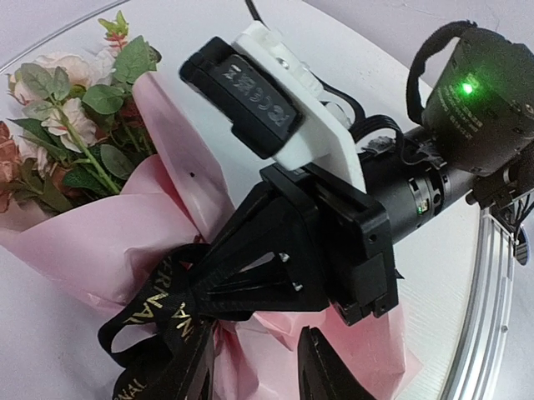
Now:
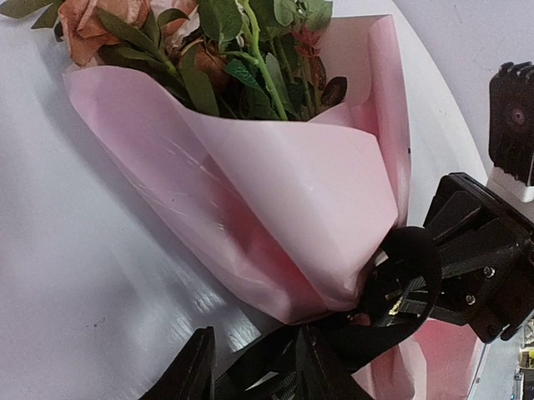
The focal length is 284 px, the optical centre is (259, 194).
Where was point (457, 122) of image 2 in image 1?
[393, 73]
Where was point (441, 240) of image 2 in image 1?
[217, 246]
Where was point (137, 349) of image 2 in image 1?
[86, 369]
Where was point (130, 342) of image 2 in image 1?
[81, 364]
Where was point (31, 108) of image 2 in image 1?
out of view
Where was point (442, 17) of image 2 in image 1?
out of view
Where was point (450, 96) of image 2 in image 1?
[378, 50]
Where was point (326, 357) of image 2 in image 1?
on the gripper
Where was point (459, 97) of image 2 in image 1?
[390, 46]
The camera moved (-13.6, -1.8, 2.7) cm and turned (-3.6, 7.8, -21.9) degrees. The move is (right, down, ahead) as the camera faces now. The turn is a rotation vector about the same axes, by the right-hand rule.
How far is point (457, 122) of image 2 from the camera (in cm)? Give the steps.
In image 1: (393, 73)
Lens distortion: too large to triangulate
Depth ≈ 47.2 cm
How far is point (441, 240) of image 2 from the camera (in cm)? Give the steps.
In image 1: (217, 246)
Lens distortion: too large to triangulate
Depth ≈ 11.7 cm
